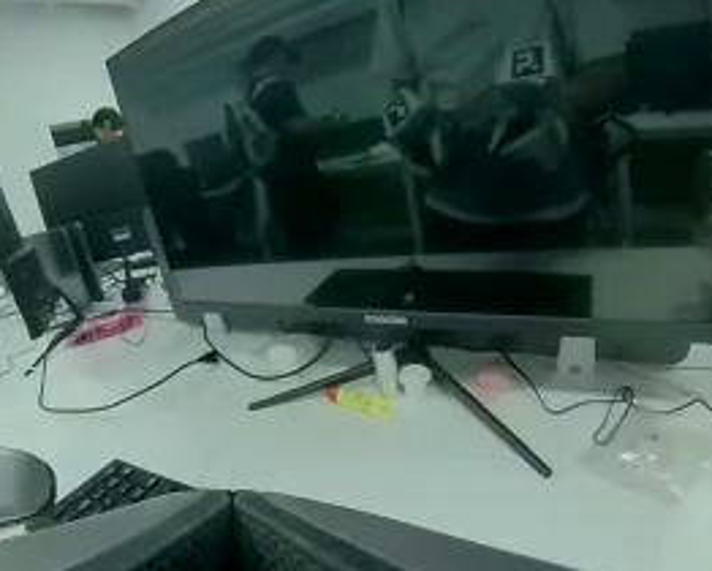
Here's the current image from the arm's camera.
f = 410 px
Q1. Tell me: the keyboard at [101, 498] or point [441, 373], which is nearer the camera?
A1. keyboard at [101, 498]

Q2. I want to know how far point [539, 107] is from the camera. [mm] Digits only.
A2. 298

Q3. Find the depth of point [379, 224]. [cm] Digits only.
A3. 38.7

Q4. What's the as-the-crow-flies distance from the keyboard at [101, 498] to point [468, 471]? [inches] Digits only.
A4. 13.4

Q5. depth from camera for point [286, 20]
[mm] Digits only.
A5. 332

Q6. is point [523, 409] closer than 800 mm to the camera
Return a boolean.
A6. True

